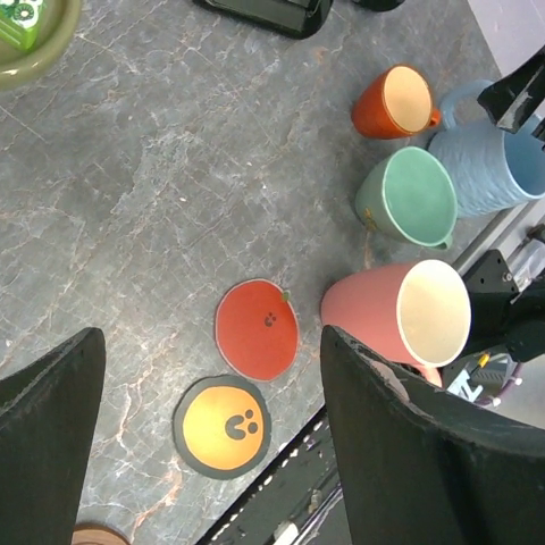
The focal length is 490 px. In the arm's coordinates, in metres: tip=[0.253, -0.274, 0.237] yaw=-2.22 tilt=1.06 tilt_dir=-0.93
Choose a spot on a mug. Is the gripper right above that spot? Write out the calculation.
Mug: pixel (404, 195)
Going straight down, the gripper lands at: (73, 333)
Offset right in the picture: about 0.304 m
Offset up in the picture: about 0.129 m
Picture right, in the arm's axes = (cos(yaw), sin(yaw)) = (cos(-2.22), sin(-2.22)) = (-0.605, -0.797)
Picture up, in the arm's axes = (-sin(yaw), cos(yaw)) = (0.797, -0.605)
Move = offset right * picture right + offset up * picture up = 0.304 * (-0.605, -0.797) + 0.129 * (0.797, -0.605) = (-0.081, -0.320) m
New position = tip + move = (0.253, -0.274) + (-0.081, -0.320) = (0.172, -0.594) m
Distance to move = sqrt((-0.081)^2 + (-0.320)^2) = 0.330 m
Lined up (within 0.02 m)? 0.330 >= 0.02, so no
